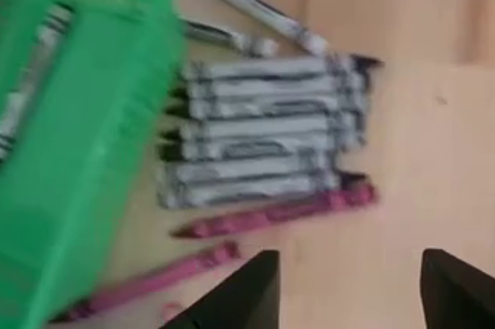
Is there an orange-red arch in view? No.
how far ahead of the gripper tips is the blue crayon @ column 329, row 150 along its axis Can't see any blue crayon.
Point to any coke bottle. Not in this picture.
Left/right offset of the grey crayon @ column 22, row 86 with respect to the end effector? Left 14.5 cm.
